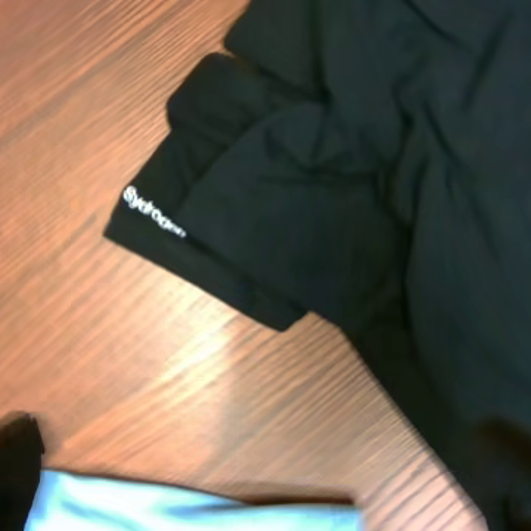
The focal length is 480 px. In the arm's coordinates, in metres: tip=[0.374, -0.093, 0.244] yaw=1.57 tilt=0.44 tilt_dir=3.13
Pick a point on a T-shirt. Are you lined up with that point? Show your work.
T-shirt: at (434, 174)
Going straight down, the gripper lands at: (255, 317)
Offset right in the image: about 0.127 m
Offset up in the image: about 0.102 m
Image right, in the arm's axes = (cos(yaw), sin(yaw)) = (cos(1.57), sin(1.57)) = (0.001, 1.000)
Image up, in the arm's axes = (-sin(yaw), cos(yaw)) = (-1.000, 0.001)
Move = offset right * image right + offset up * image up = 0.127 * (0.001, 1.000) + 0.102 * (-1.000, 0.001) = (-0.102, 0.127) m
New position = tip + move = (0.374, -0.093) + (-0.102, 0.127) = (0.272, 0.034) m
Distance to move = sqrt((-0.102)^2 + 0.127^2) = 0.163 m
Lined up (within 0.02 m)? 0.163 >= 0.02, so no
